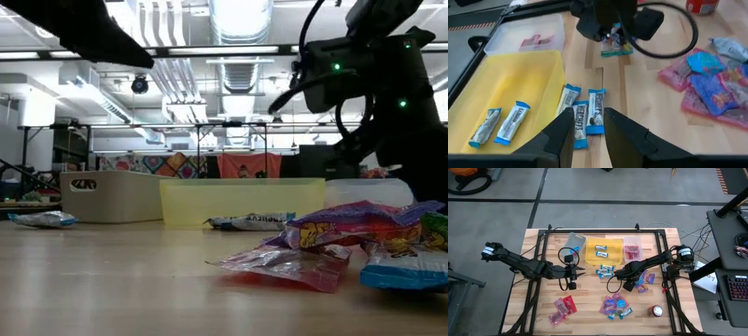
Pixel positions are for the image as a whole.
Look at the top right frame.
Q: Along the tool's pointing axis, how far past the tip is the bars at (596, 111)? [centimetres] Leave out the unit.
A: 18.6
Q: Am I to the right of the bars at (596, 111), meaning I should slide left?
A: No.
